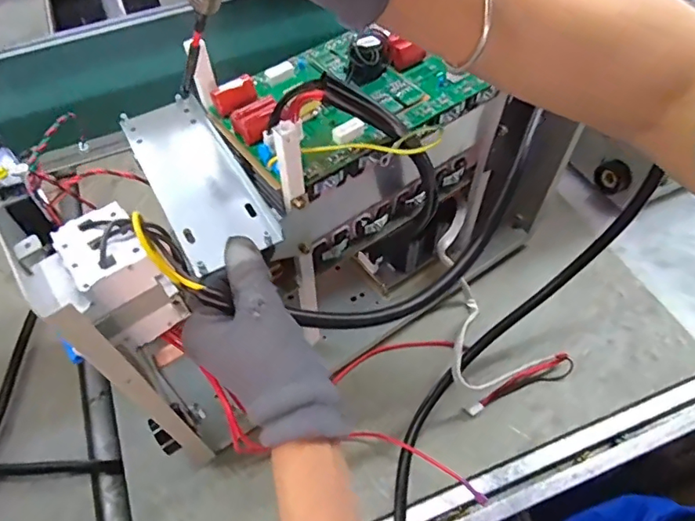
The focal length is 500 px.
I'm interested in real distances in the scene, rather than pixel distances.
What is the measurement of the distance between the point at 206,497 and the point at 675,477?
87.1 cm

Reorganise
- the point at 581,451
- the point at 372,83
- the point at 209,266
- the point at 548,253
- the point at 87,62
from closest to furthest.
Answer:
the point at 209,266
the point at 372,83
the point at 581,451
the point at 548,253
the point at 87,62

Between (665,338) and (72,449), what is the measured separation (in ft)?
2.042

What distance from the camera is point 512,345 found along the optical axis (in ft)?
1.782

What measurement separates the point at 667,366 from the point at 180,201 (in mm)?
508

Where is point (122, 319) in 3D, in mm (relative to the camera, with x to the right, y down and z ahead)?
(-142, 37, 304)

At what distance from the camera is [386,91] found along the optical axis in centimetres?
38.6

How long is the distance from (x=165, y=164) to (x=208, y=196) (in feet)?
0.170

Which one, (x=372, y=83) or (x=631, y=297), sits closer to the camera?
(x=372, y=83)

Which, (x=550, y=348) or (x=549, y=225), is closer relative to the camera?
(x=550, y=348)

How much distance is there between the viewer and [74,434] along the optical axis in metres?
0.482

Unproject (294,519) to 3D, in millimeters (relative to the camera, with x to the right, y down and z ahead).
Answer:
(-31, 147, 277)

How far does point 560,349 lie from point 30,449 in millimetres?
549

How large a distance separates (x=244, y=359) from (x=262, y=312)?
33 mm

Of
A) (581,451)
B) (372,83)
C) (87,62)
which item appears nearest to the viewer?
(372,83)

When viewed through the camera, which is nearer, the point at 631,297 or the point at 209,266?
the point at 209,266

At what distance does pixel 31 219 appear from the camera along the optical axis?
1.009ft

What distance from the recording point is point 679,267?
608 millimetres

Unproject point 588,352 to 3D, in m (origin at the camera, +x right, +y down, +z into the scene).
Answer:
(0.253, 0.098, 0.542)

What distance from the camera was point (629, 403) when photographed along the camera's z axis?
0.514 metres

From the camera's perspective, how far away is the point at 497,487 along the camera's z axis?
1.552 ft

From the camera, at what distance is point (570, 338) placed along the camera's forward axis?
54.9 cm

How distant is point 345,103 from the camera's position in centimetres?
31.8
